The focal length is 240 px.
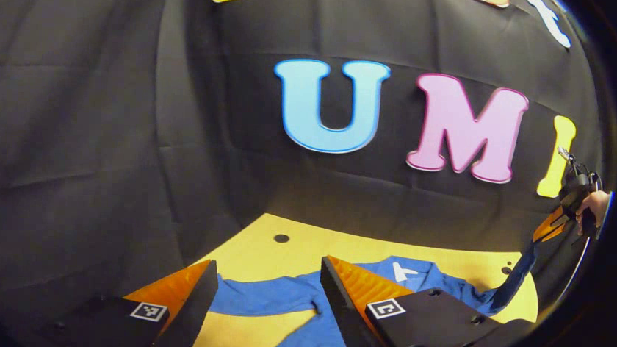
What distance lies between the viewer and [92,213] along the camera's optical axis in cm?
49.7

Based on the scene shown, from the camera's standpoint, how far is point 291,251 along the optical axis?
0.69 meters

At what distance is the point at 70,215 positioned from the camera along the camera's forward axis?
42.2 cm

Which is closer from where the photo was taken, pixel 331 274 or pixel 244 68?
pixel 331 274

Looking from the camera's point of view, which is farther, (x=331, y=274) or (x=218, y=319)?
(x=218, y=319)

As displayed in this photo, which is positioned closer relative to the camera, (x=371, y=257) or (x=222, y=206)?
(x=371, y=257)

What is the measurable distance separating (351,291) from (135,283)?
95.7 cm

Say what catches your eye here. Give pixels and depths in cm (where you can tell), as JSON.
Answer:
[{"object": "tabletop", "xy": [265, 249], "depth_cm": 67.4}, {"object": "garment", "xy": [302, 345]}, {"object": "sleeve", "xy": [518, 278]}]

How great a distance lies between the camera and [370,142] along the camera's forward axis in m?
0.69

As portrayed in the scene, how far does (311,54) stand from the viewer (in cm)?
61.9

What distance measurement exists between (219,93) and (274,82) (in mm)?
225

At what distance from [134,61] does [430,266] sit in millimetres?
1252

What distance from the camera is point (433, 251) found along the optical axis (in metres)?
0.74

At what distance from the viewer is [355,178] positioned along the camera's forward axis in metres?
0.74

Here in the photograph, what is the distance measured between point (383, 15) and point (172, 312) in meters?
0.77

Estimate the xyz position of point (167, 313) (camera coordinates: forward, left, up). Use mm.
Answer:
(65, 52, -66)

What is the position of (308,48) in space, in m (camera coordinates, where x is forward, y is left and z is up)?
(0.612, -0.015, 0.421)

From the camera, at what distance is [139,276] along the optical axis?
25.81 inches
